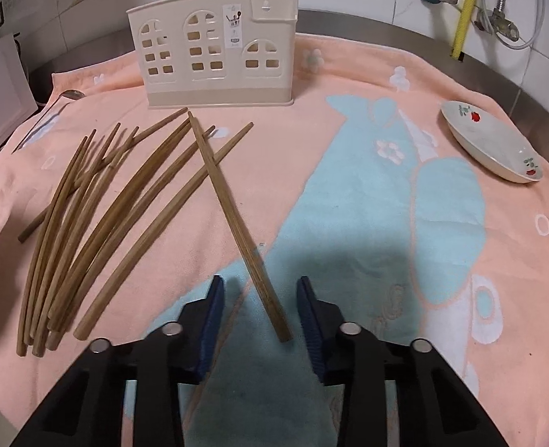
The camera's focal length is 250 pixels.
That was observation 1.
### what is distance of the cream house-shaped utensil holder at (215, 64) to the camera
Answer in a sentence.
Relative to the camera, the cream house-shaped utensil holder at (215, 64) sits at a depth of 22.9 cm.

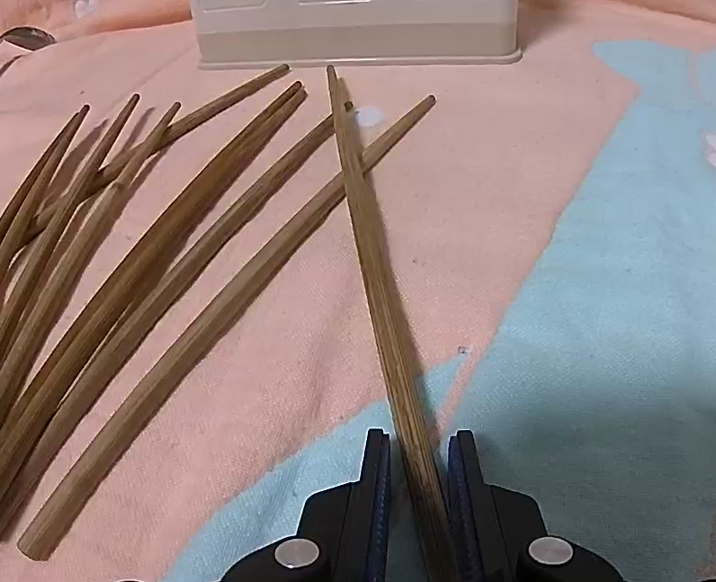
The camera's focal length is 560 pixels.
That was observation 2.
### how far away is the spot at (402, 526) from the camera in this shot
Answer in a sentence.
The spot at (402, 526) has a depth from the camera of 11.6 cm.

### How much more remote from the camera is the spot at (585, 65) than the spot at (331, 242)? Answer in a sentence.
The additional distance from the camera to the spot at (585, 65), beyond the spot at (331, 242), is 8.5 cm.

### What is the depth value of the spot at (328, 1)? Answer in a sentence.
In camera coordinates, the spot at (328, 1) has a depth of 26.6 cm.

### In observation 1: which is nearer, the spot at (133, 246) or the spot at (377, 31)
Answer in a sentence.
Comparing the spot at (133, 246) and the spot at (377, 31), the smaller distance from the camera belongs to the spot at (133, 246).

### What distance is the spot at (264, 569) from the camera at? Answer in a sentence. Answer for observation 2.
In camera coordinates, the spot at (264, 569) has a depth of 7.1 cm.

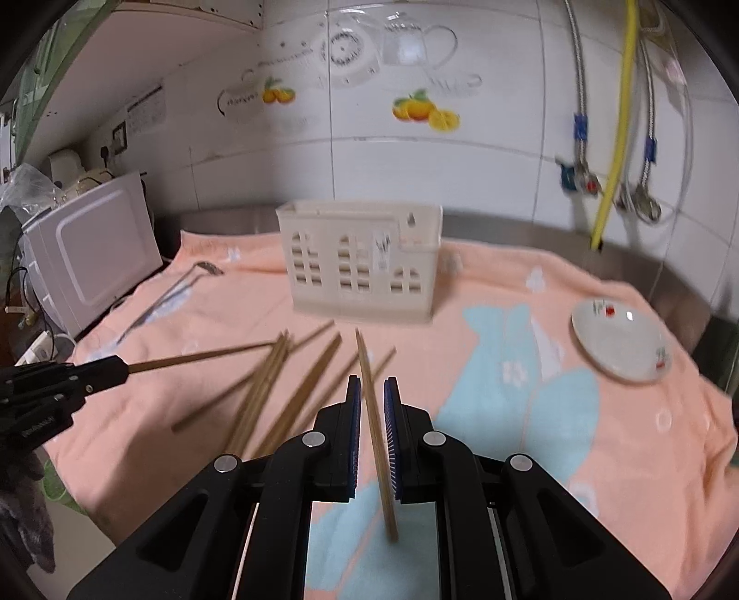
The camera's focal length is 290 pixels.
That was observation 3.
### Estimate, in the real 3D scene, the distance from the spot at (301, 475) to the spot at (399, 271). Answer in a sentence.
The spot at (301, 475) and the spot at (399, 271) sit about 28.5 cm from each other.

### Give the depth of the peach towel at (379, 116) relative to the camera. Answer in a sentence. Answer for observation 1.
Measured from the camera, the peach towel at (379, 116) is 27.3 cm away.

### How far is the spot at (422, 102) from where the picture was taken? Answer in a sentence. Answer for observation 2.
In camera coordinates, the spot at (422, 102) has a depth of 24.6 cm.

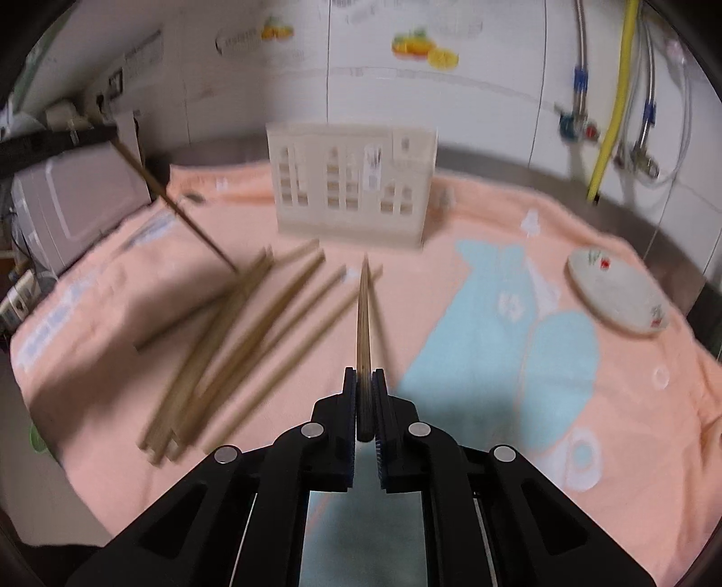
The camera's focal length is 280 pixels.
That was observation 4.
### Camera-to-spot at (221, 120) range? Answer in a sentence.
The spot at (221, 120) lies at roughly 40.5 cm from the camera.

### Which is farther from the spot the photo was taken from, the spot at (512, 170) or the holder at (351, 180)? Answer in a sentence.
Ranking the spot at (512, 170) and the holder at (351, 180) by depth, the farther comes out as the spot at (512, 170).

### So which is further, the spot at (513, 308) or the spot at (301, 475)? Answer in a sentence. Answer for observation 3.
Of the spot at (513, 308) and the spot at (301, 475), the camera is farther from the spot at (513, 308).

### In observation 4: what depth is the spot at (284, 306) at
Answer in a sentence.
The depth of the spot at (284, 306) is 24.9 cm.

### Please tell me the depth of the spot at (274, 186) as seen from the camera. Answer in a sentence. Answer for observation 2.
The spot at (274, 186) is at a depth of 21.2 cm.

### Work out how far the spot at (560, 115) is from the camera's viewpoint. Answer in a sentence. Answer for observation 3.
The spot at (560, 115) sits 27.3 cm from the camera.

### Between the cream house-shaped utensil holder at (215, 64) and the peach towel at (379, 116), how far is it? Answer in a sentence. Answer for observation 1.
The peach towel at (379, 116) and the cream house-shaped utensil holder at (215, 64) sit about 20.8 cm from each other.

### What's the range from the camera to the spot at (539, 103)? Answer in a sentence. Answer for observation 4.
The spot at (539, 103) sits 26.4 cm from the camera.

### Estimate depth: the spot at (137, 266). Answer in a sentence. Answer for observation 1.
The spot at (137, 266) sits 13.8 cm from the camera.

